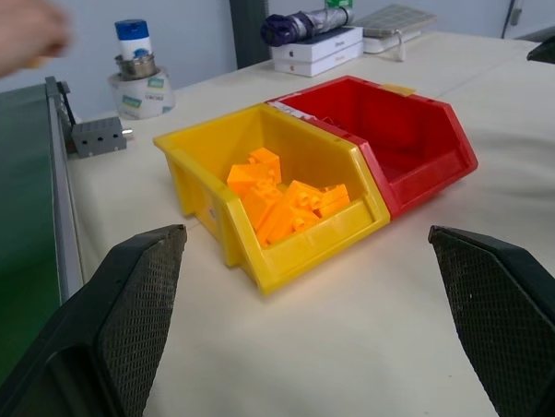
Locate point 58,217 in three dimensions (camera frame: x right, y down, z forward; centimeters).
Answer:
(-14.6, 0.6, 24.0)

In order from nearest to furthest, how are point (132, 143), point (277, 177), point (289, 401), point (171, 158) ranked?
1. point (289, 401)
2. point (171, 158)
3. point (277, 177)
4. point (132, 143)

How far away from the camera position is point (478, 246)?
0.081 m

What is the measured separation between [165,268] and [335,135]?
236 millimetres

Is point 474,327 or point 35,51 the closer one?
point 474,327

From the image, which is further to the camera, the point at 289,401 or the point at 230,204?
the point at 230,204

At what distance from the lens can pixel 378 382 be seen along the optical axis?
0.205 meters

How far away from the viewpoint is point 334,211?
0.877ft

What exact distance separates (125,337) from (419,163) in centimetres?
34.4

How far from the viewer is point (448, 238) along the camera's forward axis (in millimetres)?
95

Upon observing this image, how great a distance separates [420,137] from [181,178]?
0.757ft

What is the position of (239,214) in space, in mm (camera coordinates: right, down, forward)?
(-24, 4, 233)

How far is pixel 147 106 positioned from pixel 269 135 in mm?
296

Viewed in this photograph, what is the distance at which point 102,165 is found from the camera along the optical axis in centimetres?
46.0

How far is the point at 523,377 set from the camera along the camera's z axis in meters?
0.066

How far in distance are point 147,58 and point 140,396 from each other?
58.0cm

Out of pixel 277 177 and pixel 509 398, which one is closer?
pixel 509 398

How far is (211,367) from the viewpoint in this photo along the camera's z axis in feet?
0.721

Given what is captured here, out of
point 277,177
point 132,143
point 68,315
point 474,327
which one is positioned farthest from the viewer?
point 132,143

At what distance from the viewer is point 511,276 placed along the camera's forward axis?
69 millimetres

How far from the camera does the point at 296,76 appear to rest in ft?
2.255

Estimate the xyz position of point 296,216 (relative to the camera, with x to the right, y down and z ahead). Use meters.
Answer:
(0.013, 0.006, 0.263)

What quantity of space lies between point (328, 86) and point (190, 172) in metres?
0.211
